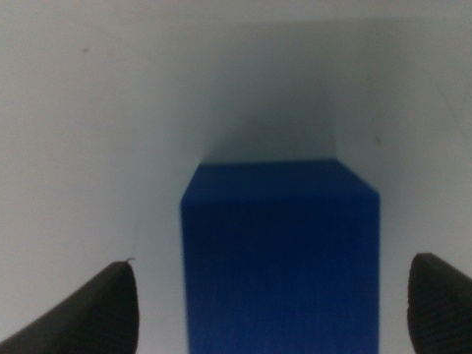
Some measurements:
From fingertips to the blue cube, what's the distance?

roughly 0.4 in

